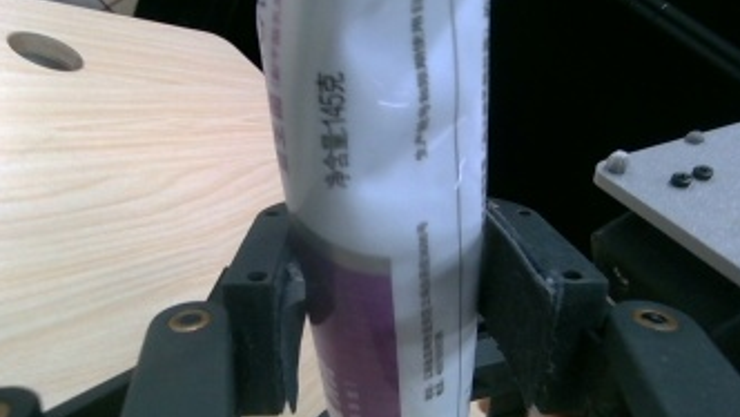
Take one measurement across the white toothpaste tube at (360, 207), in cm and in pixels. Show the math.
True span ≈ 3.3 cm
Edges: (290, 207), (482, 207)
Apparent span = 482 - 290 = 192 px
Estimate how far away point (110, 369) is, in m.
0.21
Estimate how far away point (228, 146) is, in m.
0.41
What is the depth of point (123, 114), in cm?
35.6
